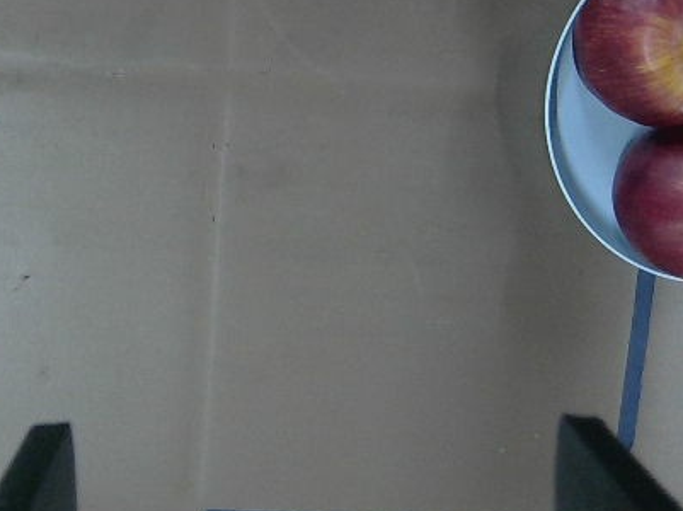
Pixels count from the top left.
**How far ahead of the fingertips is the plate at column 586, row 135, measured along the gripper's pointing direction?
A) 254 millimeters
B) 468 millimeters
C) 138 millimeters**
A

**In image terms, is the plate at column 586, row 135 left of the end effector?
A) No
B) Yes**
A

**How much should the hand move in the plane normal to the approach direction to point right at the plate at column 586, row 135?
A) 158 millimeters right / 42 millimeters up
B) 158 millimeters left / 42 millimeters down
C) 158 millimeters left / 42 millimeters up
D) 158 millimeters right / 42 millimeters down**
A

